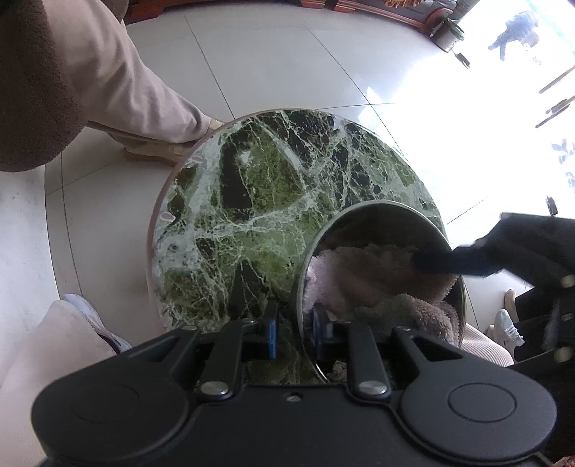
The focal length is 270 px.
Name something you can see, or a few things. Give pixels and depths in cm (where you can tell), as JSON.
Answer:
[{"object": "pinkish-grey fluffy cloth", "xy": [377, 284], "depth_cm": 15.7}, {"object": "white shoe", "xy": [90, 320]}, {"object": "round green marble table", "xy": [273, 201], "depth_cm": 20.5}, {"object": "pale tiled floor", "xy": [273, 61], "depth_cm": 88.6}, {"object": "shiny metal bowl", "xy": [373, 219], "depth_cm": 15.4}]

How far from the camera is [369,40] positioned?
1154 millimetres

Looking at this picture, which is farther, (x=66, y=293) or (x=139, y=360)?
(x=66, y=293)

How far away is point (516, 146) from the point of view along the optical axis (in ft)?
4.618

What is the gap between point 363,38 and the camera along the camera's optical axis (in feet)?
3.741

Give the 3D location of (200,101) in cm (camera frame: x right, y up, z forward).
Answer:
(-31.2, 48.0, 74.9)

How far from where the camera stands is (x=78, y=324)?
0.346 m

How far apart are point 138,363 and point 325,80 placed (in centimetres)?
113.5

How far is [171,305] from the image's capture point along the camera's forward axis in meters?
0.162

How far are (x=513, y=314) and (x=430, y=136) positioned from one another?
928mm

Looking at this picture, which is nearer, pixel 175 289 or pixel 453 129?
pixel 175 289

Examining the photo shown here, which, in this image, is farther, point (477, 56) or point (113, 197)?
point (477, 56)

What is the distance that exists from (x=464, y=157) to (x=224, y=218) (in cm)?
132.5

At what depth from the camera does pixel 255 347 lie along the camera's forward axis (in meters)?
0.097

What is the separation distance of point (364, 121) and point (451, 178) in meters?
0.459

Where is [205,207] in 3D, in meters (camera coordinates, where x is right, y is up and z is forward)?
(-0.065, 0.029, 0.187)

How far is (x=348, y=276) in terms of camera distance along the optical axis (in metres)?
0.153

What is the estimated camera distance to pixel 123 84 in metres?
0.308
